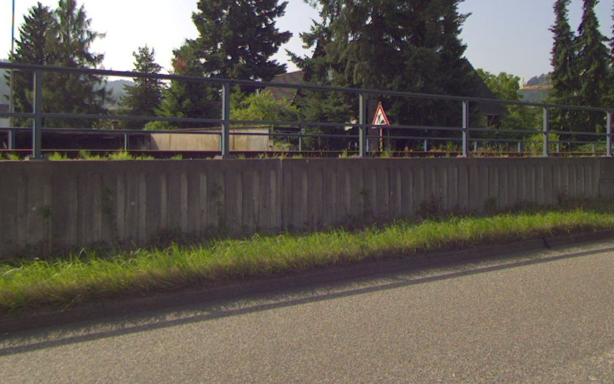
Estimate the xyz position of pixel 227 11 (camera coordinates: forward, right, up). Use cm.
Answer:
(6339, -871, 1898)

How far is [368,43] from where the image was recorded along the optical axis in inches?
1259

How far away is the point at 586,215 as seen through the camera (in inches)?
392

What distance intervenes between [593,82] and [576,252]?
4668 centimetres

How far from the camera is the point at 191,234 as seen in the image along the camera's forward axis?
23.7 feet

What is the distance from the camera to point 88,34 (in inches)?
2833

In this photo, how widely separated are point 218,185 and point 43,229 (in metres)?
2.16

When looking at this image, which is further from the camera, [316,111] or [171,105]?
[171,105]

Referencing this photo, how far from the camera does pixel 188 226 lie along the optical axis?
7.19 meters

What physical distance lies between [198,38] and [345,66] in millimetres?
35847

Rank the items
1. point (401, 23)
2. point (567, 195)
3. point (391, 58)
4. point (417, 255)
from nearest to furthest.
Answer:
point (417, 255), point (567, 195), point (391, 58), point (401, 23)

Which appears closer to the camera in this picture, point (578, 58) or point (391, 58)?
point (391, 58)

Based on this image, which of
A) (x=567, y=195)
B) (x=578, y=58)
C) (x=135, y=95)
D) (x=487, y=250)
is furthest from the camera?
(x=135, y=95)

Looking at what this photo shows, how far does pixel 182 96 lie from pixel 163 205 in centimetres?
4002

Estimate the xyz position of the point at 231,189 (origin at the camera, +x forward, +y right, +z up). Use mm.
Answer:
(7520, -972, 27)

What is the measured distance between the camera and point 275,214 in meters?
7.99

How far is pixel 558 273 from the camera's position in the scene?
7.20 m

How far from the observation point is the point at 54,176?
6.15 m

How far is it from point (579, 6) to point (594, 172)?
43447 mm

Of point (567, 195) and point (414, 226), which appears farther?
point (567, 195)

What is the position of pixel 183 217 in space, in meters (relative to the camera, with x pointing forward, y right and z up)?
(7.10, -1.50, -0.30)

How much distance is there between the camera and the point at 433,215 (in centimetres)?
957

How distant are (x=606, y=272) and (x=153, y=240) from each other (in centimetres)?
528
